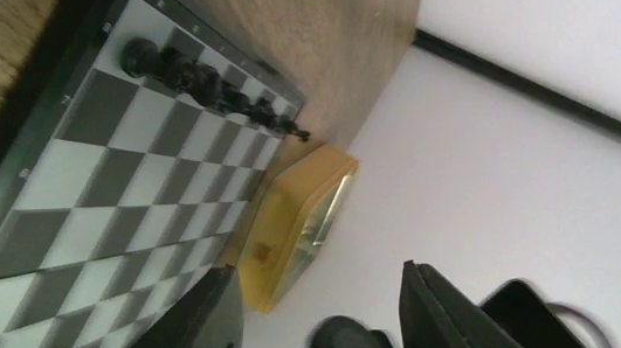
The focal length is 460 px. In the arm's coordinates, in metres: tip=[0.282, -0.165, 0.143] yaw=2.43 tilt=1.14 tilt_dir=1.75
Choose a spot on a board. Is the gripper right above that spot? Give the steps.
Board: pixel (115, 194)
Where the gripper would land: left of the image
Error right in the image ≈ 0.005 m
Error up in the image ≈ -0.116 m
Image right, in the arm's axes = (cos(yaw), sin(yaw)) = (cos(2.43), sin(2.43)) = (-0.757, 0.653)
Image up, in the arm's axes = (-sin(yaw), cos(yaw)) = (-0.653, -0.757)
Move = error right × image right + error up × image up = 0.005 × (-0.757, 0.653) + (-0.116) × (-0.653, -0.757) = (0.072, 0.091) m
Target = tip + move = (0.282, -0.165) + (0.072, 0.091) = (0.354, -0.074) m
Length of the move = √(0.072² + 0.091²) = 0.116 m
Lined up (within 0.02 m)? 0.116 ≥ 0.02, so no
